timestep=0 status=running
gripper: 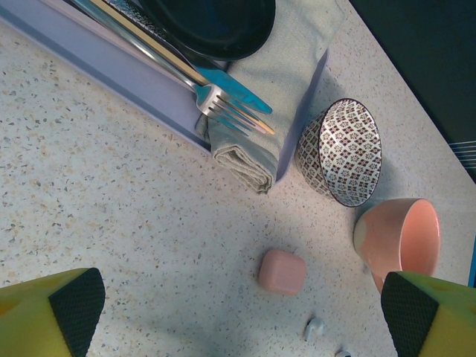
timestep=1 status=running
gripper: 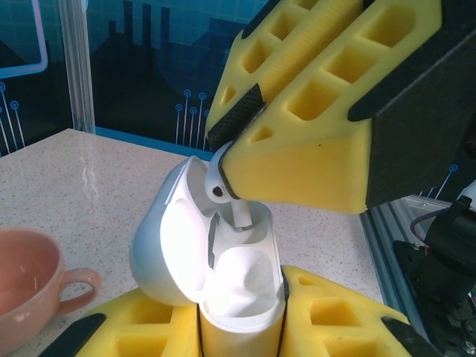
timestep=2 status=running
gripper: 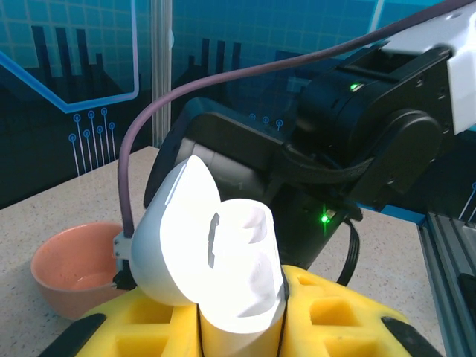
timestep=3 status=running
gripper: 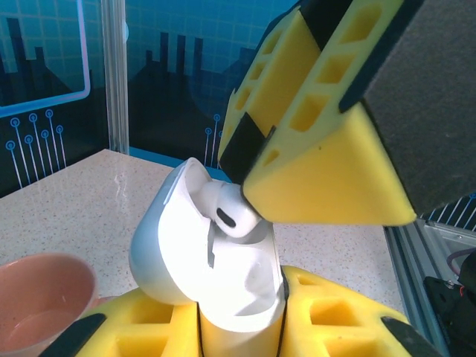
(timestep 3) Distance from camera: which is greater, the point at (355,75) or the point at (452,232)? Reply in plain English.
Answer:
I'd go with the point at (452,232).
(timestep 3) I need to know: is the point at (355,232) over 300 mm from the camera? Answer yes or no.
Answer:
Yes
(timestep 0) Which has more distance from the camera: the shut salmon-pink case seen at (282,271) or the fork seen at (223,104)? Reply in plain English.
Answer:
The shut salmon-pink case.
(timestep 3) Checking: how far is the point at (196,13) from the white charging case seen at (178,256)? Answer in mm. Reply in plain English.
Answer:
They're about 677 mm apart.
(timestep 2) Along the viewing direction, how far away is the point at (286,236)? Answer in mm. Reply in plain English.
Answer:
Somewhere near 178 mm.
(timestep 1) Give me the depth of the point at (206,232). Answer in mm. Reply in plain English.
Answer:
81 mm, roughly.
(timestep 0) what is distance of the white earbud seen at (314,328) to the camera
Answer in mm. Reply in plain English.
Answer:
I'd estimate 354 mm.
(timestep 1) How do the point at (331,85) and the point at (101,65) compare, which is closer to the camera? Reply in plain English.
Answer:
That would be the point at (331,85).
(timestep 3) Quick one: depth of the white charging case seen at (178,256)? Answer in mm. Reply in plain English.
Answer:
The white charging case seen at (178,256) sits about 68 mm away.
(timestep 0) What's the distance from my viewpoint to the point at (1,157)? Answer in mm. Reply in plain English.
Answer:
It's about 190 mm away.
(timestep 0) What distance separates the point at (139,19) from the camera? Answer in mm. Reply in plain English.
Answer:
Approximately 228 mm.
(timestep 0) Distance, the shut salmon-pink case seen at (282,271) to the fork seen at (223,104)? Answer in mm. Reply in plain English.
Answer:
My estimate is 182 mm.
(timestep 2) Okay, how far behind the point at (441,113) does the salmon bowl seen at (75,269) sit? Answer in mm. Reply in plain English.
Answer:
Looks like 221 mm.
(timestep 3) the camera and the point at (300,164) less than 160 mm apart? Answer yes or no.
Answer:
Yes
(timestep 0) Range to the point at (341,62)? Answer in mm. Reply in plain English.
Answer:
403 mm.
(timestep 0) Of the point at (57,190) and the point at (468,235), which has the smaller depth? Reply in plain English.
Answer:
The point at (57,190) is closest.
